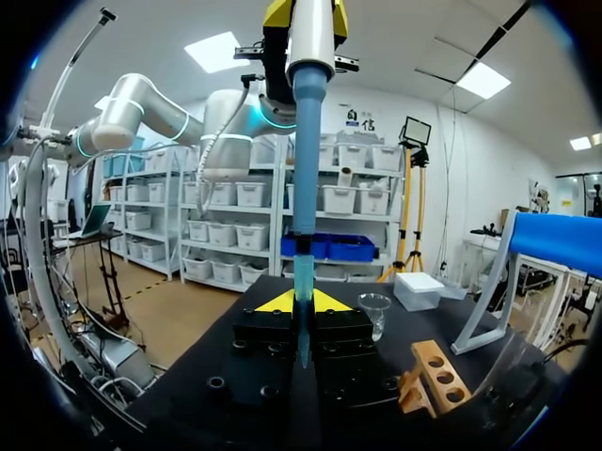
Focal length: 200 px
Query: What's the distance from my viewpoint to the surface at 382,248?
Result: 2.23 m
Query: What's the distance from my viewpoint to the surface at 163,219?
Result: 2.51 m
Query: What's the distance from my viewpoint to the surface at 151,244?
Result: 2.19 m
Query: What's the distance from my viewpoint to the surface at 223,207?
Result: 1.88 m
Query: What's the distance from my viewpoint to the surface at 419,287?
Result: 0.42 m
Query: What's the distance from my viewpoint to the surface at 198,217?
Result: 2.43 m
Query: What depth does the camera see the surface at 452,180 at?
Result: 2.08 m
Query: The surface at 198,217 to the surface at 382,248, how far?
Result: 2.42 m
